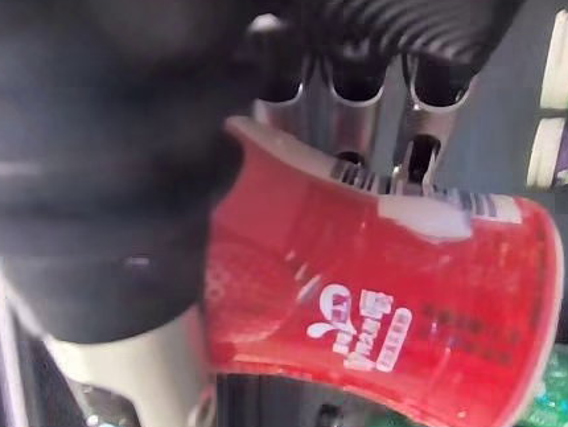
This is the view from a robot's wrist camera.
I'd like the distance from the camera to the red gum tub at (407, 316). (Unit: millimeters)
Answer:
87
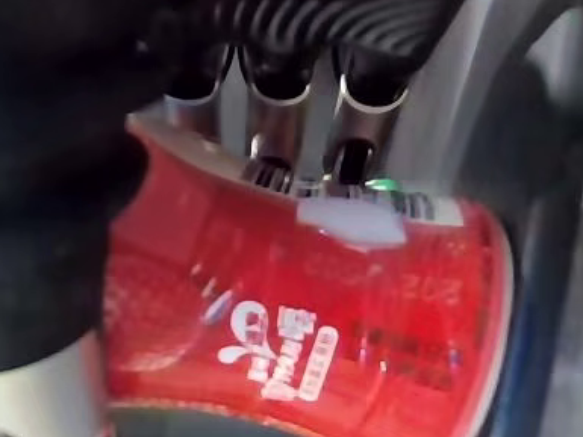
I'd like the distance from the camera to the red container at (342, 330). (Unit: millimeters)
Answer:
93
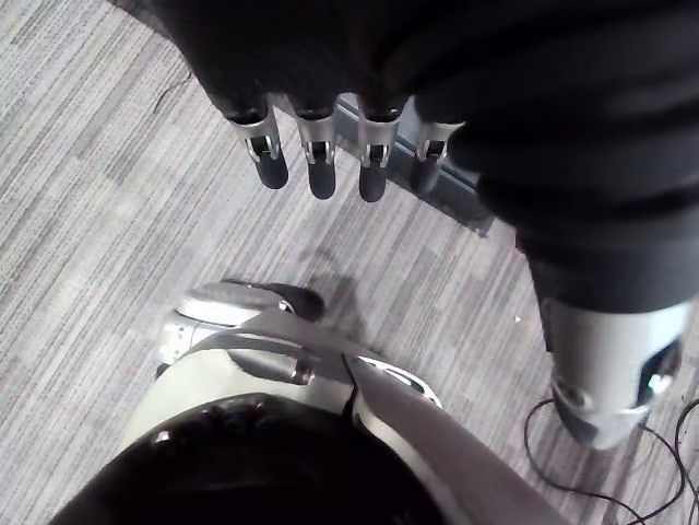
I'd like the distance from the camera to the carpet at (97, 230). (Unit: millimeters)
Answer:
530
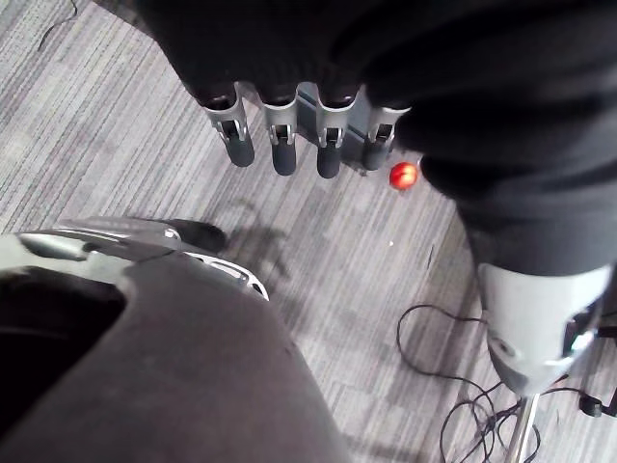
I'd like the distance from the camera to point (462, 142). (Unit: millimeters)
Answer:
62
